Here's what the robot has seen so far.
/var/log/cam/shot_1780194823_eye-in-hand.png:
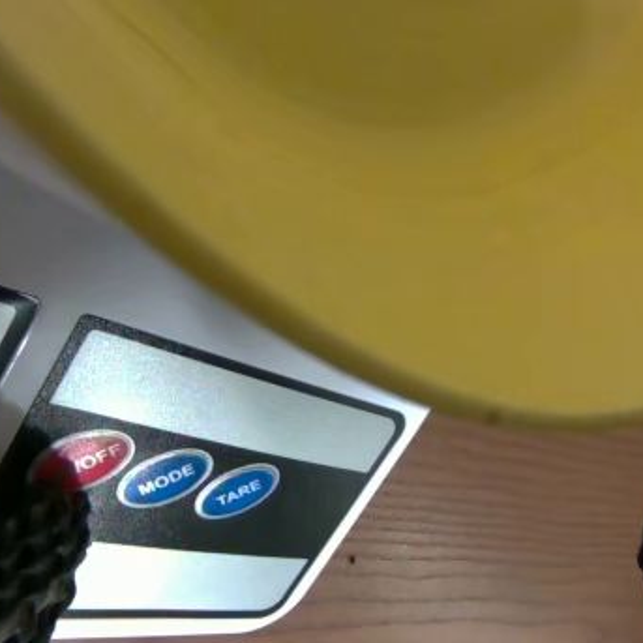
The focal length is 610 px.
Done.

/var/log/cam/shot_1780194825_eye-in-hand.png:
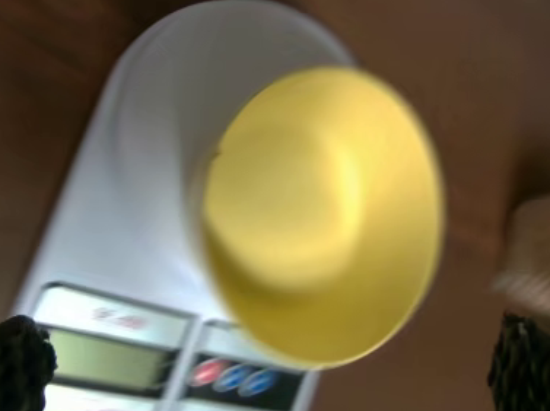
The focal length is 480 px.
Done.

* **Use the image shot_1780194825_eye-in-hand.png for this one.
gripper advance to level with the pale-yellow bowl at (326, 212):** 5 inches
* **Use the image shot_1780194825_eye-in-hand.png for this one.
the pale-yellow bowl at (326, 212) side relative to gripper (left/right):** right
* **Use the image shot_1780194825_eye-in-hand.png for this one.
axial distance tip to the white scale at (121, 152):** 5 inches
